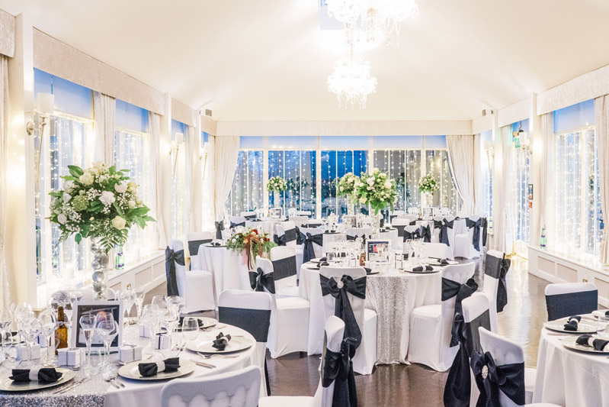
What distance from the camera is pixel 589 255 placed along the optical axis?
30.4 feet

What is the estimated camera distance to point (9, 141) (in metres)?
5.62

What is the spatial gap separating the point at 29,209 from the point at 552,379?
4.87 m

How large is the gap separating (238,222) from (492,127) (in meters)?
6.43

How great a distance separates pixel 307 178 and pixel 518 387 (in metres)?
13.8

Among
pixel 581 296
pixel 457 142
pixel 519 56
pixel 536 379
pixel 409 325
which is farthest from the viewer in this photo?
pixel 457 142

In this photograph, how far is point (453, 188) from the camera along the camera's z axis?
16344 mm

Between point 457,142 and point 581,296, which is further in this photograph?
point 457,142

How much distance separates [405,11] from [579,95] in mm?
3234

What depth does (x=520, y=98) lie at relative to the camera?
1166 centimetres

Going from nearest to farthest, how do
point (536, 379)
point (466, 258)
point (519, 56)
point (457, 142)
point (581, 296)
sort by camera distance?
point (536, 379) → point (581, 296) → point (519, 56) → point (466, 258) → point (457, 142)

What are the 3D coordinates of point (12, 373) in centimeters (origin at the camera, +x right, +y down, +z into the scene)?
(-134, 78, 267)

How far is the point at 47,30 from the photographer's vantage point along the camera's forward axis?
622cm

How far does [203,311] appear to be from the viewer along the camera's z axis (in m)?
7.75

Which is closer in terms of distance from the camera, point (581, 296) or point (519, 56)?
point (581, 296)

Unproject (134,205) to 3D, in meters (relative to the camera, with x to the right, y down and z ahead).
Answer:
(-1.09, 0.01, 3.72)

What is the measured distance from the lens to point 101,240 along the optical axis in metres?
3.67

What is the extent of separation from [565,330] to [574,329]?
0.05 metres

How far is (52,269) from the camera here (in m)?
7.05

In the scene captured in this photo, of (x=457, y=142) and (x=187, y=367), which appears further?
(x=457, y=142)

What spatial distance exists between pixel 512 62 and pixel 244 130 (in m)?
7.96

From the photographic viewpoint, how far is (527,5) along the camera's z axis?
25.3 ft

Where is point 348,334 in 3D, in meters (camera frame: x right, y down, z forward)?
(0.38, 1.13, 5.05)
